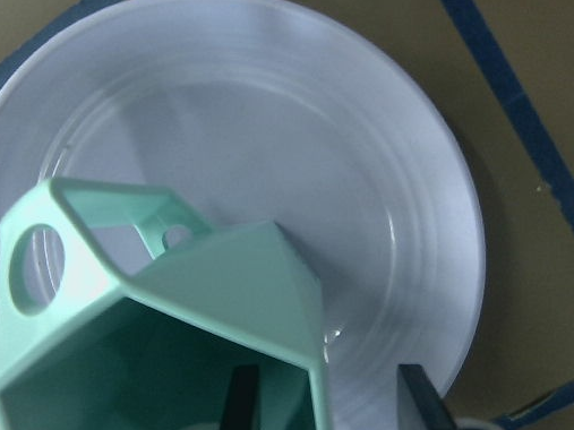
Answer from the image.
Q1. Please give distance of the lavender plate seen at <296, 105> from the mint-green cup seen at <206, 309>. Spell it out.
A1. Eleven centimetres

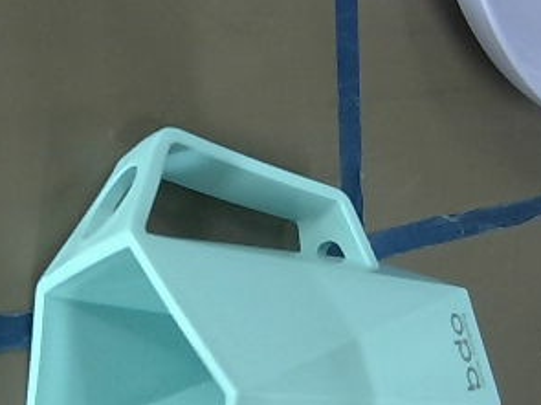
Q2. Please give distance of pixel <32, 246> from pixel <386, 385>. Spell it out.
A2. Nine centimetres

